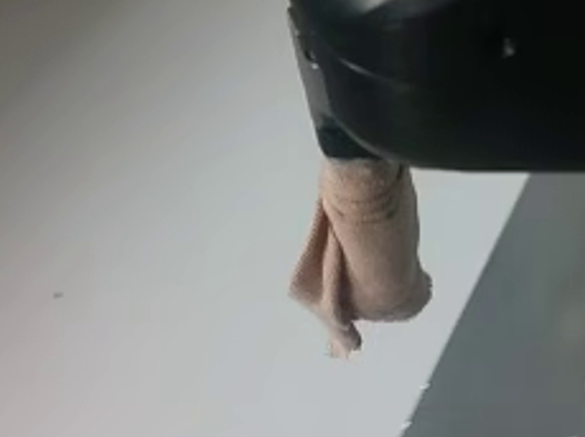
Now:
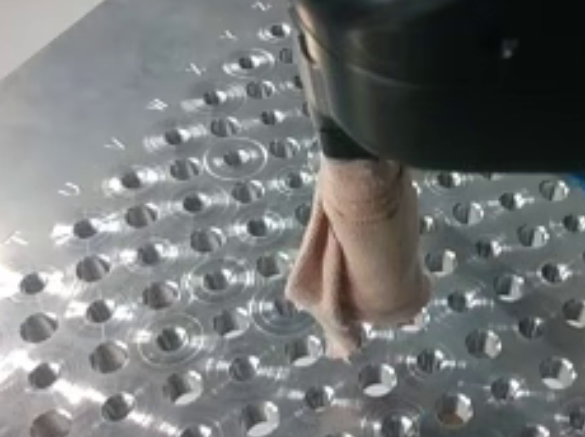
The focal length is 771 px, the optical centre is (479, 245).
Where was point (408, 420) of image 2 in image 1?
out of view
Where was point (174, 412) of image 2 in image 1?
out of view
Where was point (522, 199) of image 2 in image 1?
out of view
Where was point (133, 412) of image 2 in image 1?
out of view
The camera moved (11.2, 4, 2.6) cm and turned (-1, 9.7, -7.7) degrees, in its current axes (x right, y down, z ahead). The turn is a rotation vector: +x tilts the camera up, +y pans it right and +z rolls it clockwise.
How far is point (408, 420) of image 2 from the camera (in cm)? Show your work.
In image 1: out of view, so can't triangulate
Depth by eye ≈ 18.3 cm
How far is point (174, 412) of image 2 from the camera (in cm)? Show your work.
In image 1: out of view, so can't triangulate
Depth by eye ≈ 17.9 cm
